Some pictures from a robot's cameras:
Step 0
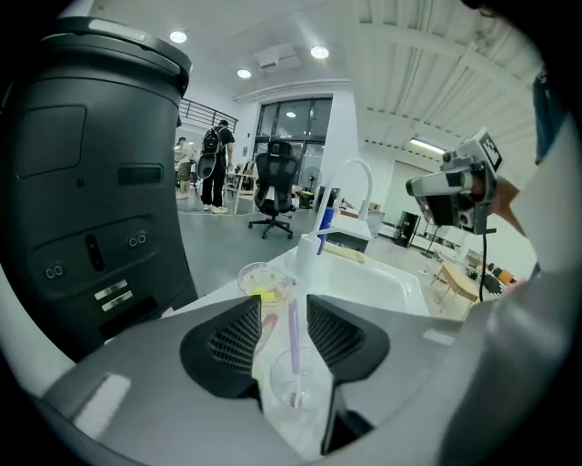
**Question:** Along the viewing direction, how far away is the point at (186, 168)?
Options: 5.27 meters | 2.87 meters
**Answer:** 2.87 meters

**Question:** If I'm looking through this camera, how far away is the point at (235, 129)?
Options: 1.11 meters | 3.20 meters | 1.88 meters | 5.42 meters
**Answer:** 5.42 meters

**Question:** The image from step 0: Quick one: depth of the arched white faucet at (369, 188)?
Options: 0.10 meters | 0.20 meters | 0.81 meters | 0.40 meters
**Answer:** 0.40 meters

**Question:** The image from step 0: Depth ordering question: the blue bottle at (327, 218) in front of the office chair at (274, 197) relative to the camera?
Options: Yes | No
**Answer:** Yes

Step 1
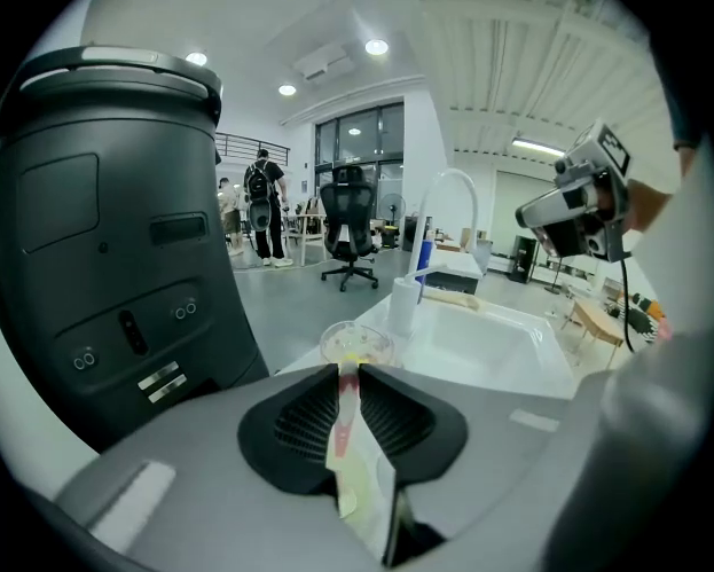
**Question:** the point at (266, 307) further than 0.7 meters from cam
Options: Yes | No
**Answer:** Yes

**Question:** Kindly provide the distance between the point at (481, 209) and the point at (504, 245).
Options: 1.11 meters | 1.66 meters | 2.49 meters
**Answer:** 1.11 meters

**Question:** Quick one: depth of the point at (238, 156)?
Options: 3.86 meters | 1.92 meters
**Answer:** 3.86 meters

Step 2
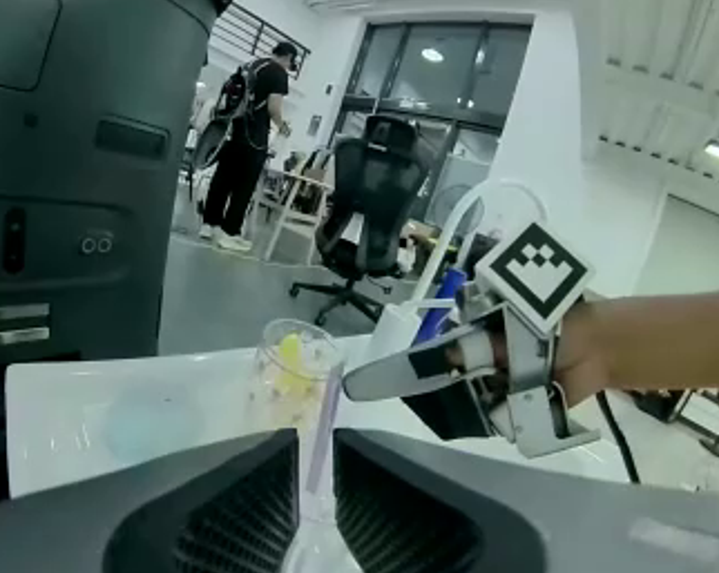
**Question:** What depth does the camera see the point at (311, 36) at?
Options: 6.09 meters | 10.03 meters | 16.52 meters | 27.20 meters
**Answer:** 6.09 meters

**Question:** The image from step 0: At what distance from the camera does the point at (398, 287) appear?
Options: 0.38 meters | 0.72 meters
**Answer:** 0.38 meters

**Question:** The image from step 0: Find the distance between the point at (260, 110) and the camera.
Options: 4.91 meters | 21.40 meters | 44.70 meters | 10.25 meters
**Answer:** 4.91 meters

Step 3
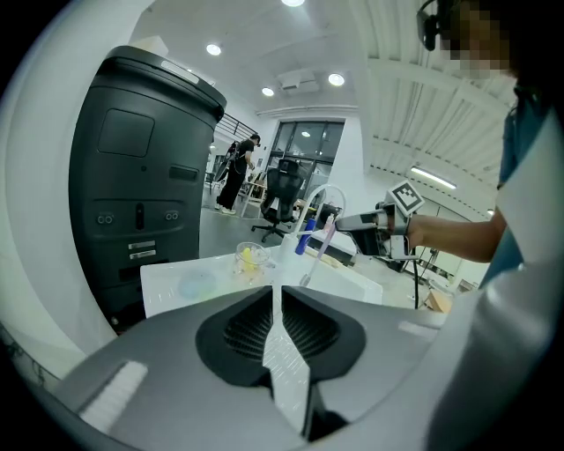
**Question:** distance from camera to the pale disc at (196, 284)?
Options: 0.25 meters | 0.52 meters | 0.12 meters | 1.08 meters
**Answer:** 0.25 meters

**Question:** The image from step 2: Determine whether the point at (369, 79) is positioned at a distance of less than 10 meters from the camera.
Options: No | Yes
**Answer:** Yes

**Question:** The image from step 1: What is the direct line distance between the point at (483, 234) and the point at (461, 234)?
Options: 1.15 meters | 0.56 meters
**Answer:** 0.56 meters

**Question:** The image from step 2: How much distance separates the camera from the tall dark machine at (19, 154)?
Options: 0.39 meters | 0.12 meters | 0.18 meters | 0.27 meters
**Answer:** 0.27 meters

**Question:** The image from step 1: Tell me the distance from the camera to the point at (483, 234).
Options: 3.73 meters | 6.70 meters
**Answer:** 3.73 meters

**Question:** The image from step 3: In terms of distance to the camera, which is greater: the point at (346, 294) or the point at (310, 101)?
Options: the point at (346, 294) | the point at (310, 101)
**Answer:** the point at (310, 101)

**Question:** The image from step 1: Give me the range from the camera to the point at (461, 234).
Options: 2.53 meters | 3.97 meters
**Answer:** 3.97 meters

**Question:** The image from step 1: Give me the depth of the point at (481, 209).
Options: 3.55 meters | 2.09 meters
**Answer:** 3.55 meters

